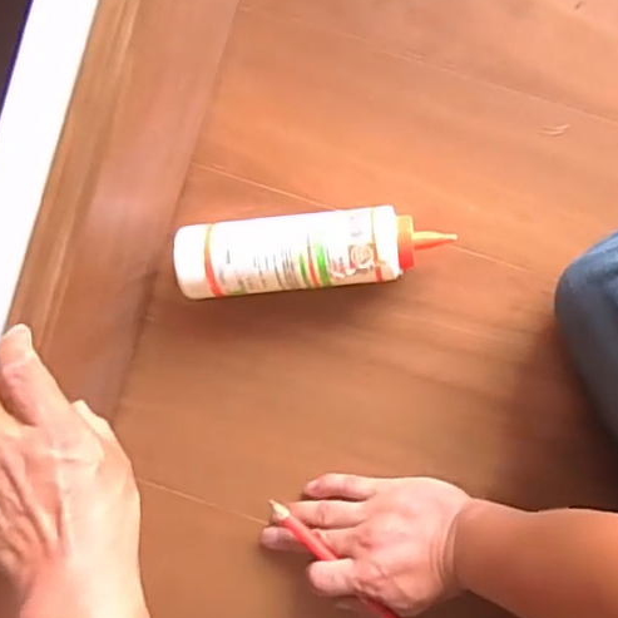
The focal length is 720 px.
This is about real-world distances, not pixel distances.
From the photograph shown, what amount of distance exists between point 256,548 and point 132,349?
19.9 centimetres

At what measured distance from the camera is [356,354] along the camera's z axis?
0.62 meters

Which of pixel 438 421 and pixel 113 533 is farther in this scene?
pixel 438 421

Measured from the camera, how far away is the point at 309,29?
58.7 cm

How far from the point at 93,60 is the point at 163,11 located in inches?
2.22

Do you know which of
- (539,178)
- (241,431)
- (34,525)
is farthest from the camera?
(241,431)

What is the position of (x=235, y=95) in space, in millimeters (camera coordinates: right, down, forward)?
(-60, -177, 596)

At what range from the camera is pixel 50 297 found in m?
0.49

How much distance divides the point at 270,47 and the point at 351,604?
1.540 ft

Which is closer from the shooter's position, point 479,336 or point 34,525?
point 34,525

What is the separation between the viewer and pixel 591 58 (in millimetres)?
558

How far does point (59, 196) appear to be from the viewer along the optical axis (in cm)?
49.2

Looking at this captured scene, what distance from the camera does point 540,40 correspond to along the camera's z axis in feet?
1.83

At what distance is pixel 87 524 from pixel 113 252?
0.644ft

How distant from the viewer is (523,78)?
560 millimetres

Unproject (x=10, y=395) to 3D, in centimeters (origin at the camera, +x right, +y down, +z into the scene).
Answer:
(-17.1, 4.9, 45.0)

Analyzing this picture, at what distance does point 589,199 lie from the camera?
0.57 m

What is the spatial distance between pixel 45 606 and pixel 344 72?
425 millimetres

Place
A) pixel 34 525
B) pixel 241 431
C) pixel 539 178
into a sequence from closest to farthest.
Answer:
pixel 34 525
pixel 539 178
pixel 241 431

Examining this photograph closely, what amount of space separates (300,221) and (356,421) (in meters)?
0.18

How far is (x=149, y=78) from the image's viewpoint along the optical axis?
1.626ft

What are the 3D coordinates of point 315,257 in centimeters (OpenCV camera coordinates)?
(0.6, -4.0, 55.0)
